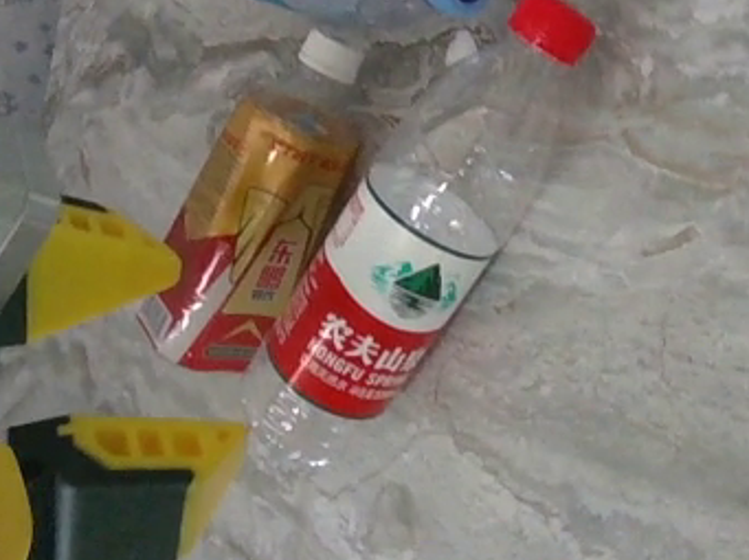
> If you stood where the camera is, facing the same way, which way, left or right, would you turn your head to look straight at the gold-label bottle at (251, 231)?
Left.
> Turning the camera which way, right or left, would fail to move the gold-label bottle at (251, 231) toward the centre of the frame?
Right.
